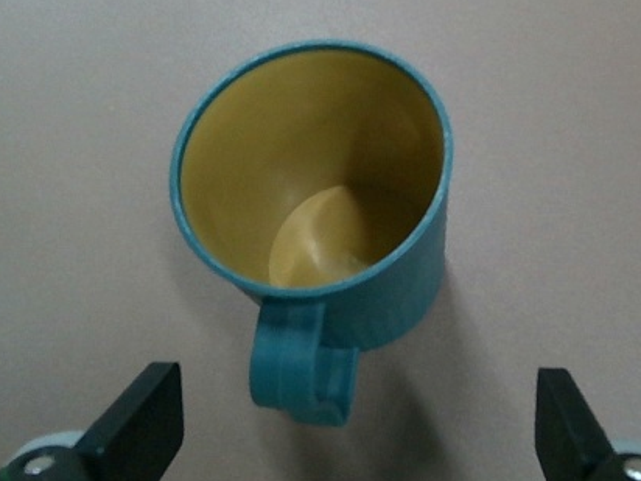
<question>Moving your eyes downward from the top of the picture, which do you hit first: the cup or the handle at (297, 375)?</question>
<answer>The cup</answer>
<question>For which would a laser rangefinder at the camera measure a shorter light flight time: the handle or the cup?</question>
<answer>The handle</answer>
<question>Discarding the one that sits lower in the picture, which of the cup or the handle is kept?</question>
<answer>The cup</answer>
